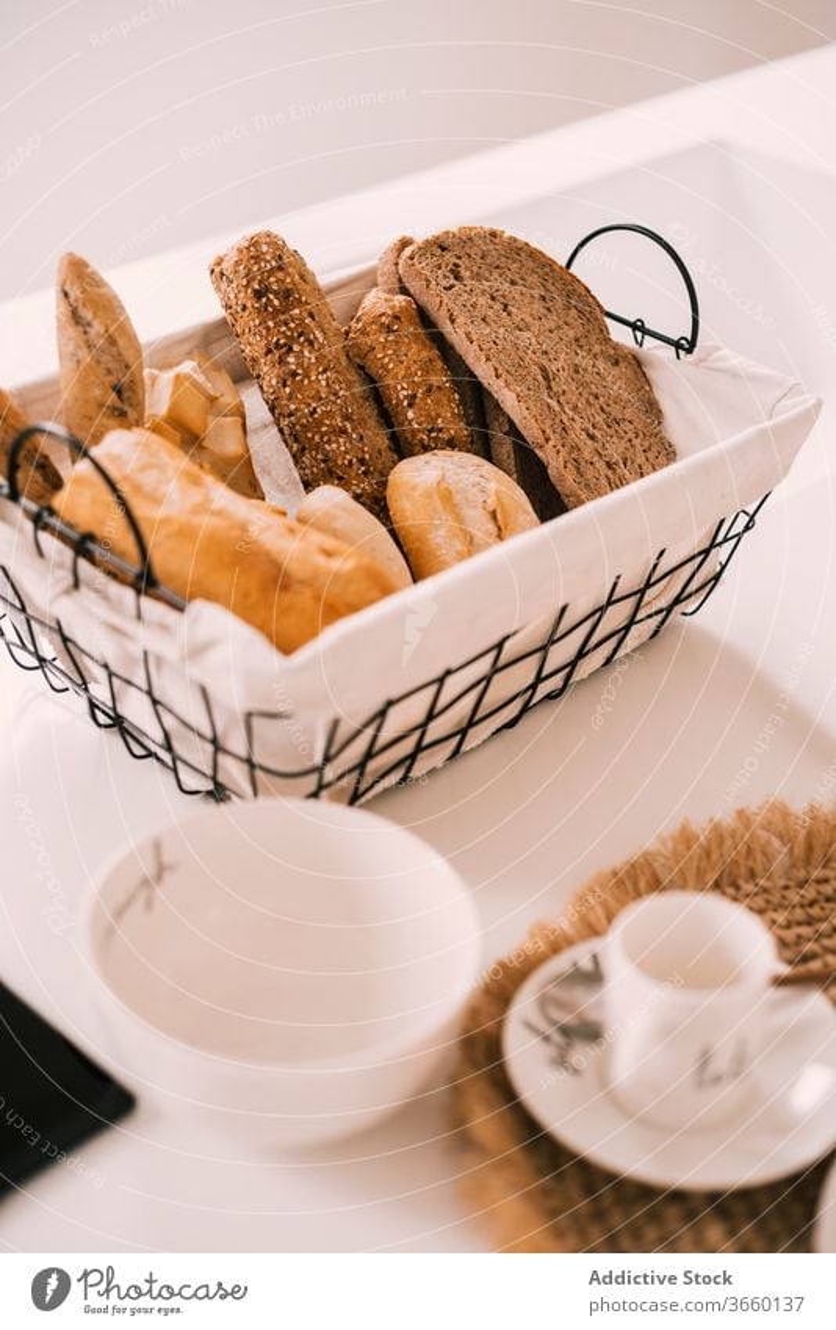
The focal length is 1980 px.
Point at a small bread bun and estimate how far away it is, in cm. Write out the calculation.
Location: (96, 354)
Opposite edges: (77, 254), (108, 430)
Size in the image = √((108 − 77)² + (430 − 254)²) = 179 px
Physical size ≈ 7.7 cm
Depth = focal length × physical size ÷ size in the image = 1980 × 7.7 ÷ 179 = 85.2 cm
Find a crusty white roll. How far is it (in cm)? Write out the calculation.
Location: (219, 539)
Opposite edges: (75, 467), (360, 608)
Size in the image = √((360 − 75)² + (608 − 467)²) = 318 px
Physical size ≈ 12.5 cm
Depth = focal length × physical size ÷ size in the image = 1980 × 12.5 ÷ 318 = 77.8 cm
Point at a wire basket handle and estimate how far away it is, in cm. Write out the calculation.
Location: (641, 323)
Opposite edges: (608, 226), (692, 353)
Size in the image = √((692 − 608)² + (353 − 226)²) = 152 px
Physical size ≈ 7.9 cm
Depth = focal length × physical size ÷ size in the image = 1980 × 7.9 ÷ 152 = 102.9 cm
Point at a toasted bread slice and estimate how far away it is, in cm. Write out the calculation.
Location: (540, 356)
Opposite edges: (440, 234), (644, 475)
Size in the image = √((644 − 440)² + (475 − 234)²) = 316 px
Physical size ≈ 15.4 cm
Depth = focal length × physical size ÷ size in the image = 1980 × 15.4 ÷ 316 = 96.5 cm
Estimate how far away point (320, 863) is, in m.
0.740
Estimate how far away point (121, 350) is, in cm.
85.5
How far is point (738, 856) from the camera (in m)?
0.776
